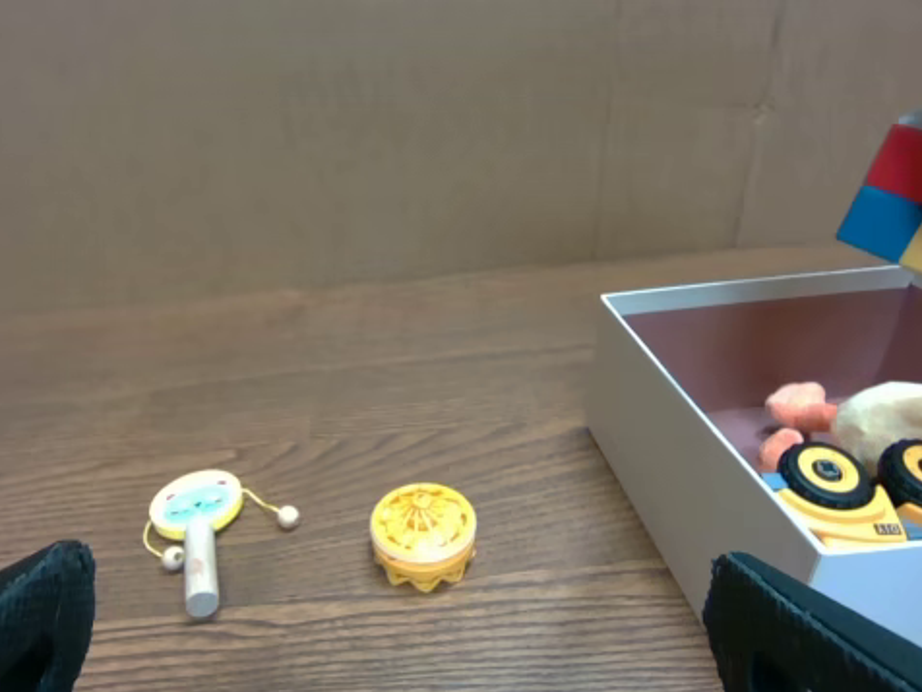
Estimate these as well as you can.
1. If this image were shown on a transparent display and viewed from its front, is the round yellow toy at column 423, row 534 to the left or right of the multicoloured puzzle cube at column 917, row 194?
Left.
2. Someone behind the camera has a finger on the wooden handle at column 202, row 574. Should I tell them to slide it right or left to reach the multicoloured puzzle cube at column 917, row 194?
Right.
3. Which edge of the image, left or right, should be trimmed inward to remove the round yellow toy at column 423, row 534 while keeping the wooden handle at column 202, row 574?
Right.
